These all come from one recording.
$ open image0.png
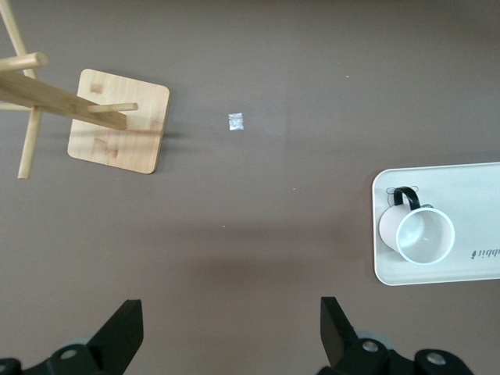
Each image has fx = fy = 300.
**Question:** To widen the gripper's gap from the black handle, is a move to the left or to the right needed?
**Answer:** Left.

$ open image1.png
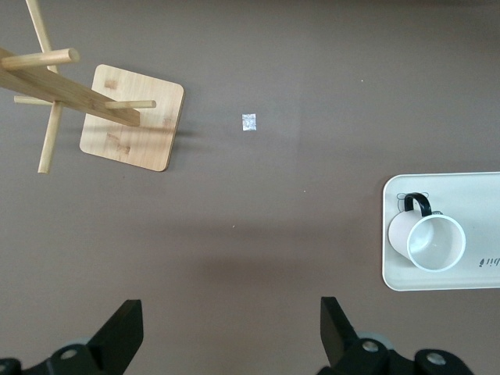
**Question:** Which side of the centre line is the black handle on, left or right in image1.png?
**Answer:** Right.

